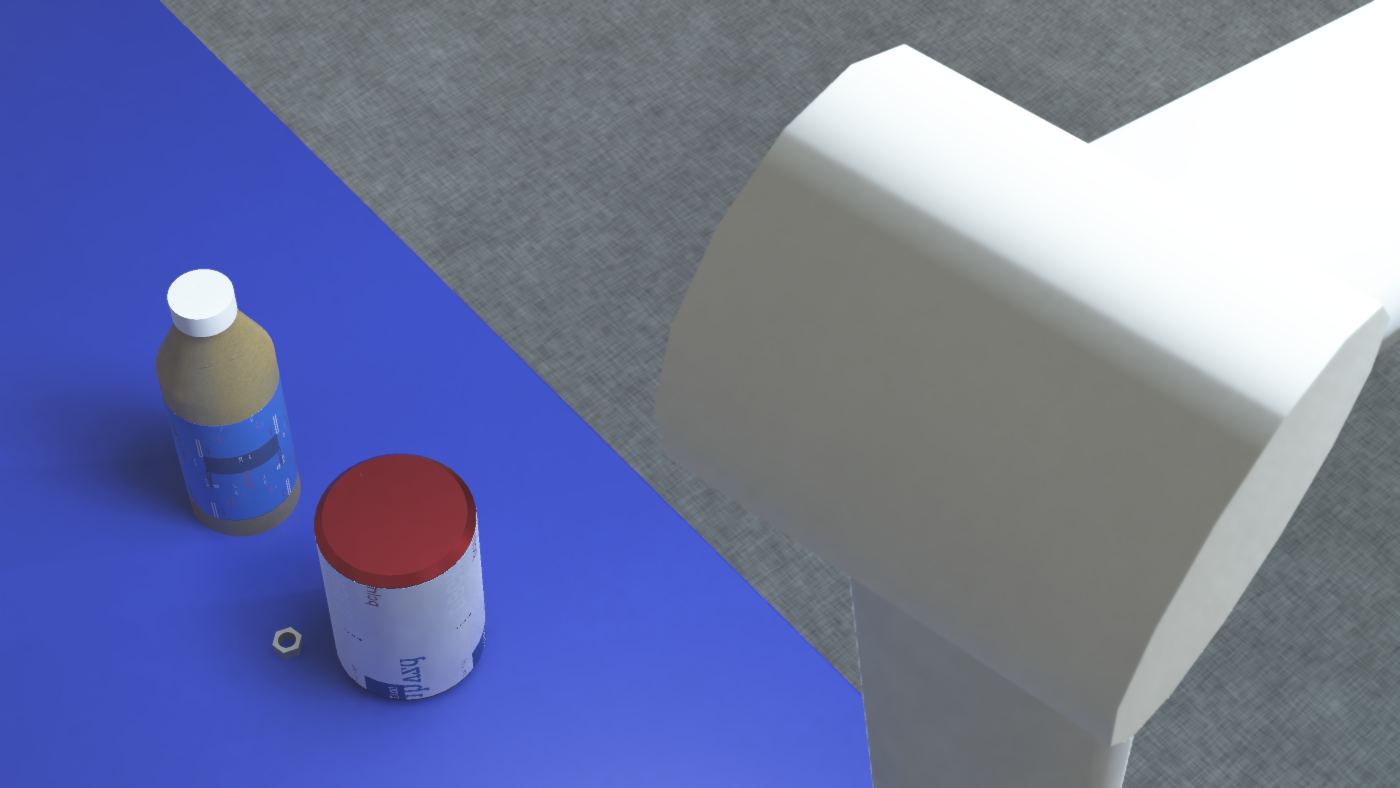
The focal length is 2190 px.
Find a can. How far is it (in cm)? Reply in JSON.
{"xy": [402, 575], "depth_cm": 97.9}
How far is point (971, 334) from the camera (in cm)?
37.7
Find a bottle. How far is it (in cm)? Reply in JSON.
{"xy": [226, 409], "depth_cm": 103.4}
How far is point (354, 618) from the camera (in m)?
1.009
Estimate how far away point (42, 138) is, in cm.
128.1
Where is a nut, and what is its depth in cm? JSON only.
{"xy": [285, 636], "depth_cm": 108.0}
